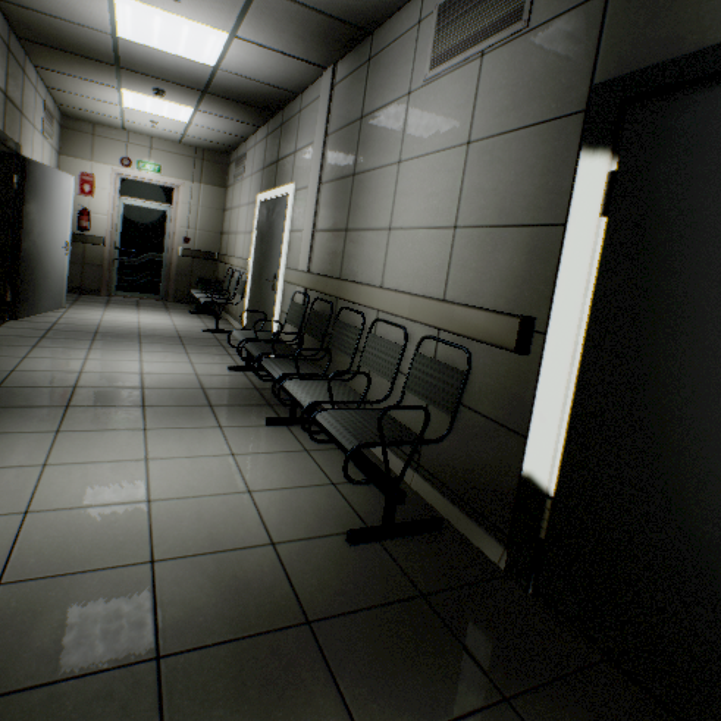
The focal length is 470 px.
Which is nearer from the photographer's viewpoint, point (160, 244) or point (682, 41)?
point (682, 41)

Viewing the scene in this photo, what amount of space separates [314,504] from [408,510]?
1.73 ft

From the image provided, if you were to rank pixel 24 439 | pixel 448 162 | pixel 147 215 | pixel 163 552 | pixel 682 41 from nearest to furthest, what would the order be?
pixel 682 41 < pixel 163 552 < pixel 448 162 < pixel 24 439 < pixel 147 215

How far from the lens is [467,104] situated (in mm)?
2622

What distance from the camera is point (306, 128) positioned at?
5298 millimetres

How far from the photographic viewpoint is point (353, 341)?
12.2ft

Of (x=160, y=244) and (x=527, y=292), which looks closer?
(x=527, y=292)

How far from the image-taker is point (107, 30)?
455 centimetres

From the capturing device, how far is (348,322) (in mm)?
4008

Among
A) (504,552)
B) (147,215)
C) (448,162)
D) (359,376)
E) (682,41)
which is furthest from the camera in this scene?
(147,215)

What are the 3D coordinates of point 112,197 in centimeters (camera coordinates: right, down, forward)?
(-488, -326, 925)

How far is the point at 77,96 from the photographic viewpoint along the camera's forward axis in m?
7.11

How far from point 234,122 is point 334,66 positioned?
3.32 meters

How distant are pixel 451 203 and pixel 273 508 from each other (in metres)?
1.99

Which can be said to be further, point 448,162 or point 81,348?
point 81,348

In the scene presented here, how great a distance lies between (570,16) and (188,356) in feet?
16.1

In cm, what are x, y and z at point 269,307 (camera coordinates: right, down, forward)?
(-118, -72, 617)

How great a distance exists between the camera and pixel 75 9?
166 inches

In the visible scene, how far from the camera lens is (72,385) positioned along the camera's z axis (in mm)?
4044

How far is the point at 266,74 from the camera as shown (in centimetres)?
505

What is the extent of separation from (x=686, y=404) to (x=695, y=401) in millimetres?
30

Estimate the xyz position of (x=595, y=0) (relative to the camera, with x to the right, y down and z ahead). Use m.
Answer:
(1.01, -1.55, 1.85)

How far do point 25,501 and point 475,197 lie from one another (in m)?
2.72
